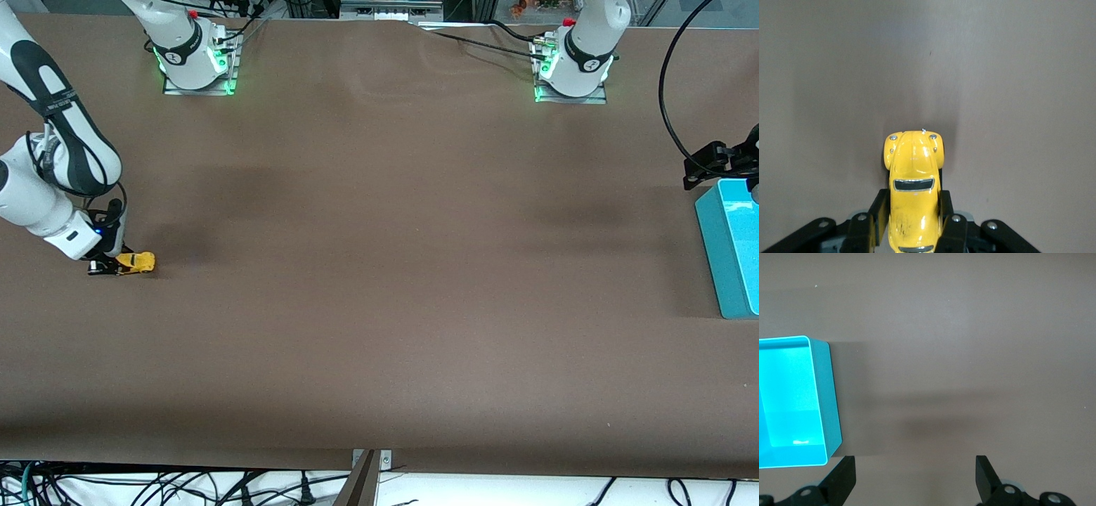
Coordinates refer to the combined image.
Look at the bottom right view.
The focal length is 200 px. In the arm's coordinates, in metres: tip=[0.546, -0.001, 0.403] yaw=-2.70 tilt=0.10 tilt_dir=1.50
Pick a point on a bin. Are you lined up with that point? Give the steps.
Bin: pixel (826, 395)
Spot straight below the gripper: (933, 377)
Offset right in the image ≈ -0.273 m
Offset up in the image ≈ -0.034 m
Image right, in the arm's axes = (cos(yaw), sin(yaw)) = (cos(-2.70), sin(-2.70)) = (-0.904, -0.427)
Image up, in the arm's axes = (-sin(yaw), cos(yaw)) = (0.427, -0.904)
Move = offset right * image right + offset up * image up = -0.273 * (-0.904, -0.427) + (-0.034) * (0.427, -0.904) = (0.232, 0.147) m
Target = tip + move = (0.546, -0.001) + (0.232, 0.147) = (0.778, 0.146) m
Distance to move = sqrt(0.232^2 + 0.147^2) = 0.275 m
Lined up (within 0.02 m)? 0.275 >= 0.02, so no
